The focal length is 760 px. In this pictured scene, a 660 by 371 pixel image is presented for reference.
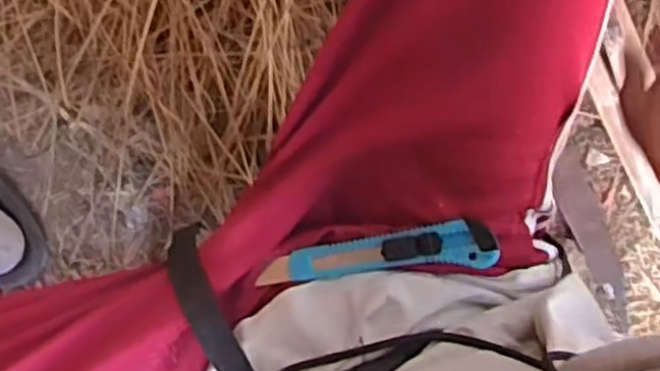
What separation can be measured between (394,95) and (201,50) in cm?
36.2

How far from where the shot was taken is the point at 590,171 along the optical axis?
2.887 ft

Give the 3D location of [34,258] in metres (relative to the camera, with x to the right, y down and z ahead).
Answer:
(-0.330, 0.081, 0.847)

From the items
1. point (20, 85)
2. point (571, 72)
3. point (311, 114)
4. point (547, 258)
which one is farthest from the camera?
point (20, 85)

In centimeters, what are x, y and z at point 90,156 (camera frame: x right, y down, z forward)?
(-26.4, -3.2, 83.7)

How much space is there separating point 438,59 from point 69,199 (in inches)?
21.34

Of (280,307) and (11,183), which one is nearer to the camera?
(280,307)

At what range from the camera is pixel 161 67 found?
0.78 m

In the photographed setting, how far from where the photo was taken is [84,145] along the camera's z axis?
83.4 cm

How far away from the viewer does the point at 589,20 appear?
44.0 centimetres

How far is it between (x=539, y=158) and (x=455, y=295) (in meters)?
0.11

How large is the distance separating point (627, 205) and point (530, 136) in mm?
471

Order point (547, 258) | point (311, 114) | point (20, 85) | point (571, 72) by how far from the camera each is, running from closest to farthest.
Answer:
point (571, 72) → point (311, 114) → point (547, 258) → point (20, 85)

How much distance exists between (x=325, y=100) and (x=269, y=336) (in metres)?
0.17

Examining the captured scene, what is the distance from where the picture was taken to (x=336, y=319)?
0.51m

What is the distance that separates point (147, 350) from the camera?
52.3cm

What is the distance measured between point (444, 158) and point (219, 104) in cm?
37.6

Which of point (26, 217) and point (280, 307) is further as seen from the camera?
point (26, 217)

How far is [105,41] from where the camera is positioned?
30.38 inches

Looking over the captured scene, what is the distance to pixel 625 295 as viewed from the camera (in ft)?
2.93

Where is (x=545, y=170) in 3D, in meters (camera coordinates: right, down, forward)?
(0.142, -0.010, 0.500)

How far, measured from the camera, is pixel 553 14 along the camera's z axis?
0.42 m

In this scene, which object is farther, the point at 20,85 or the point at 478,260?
the point at 20,85
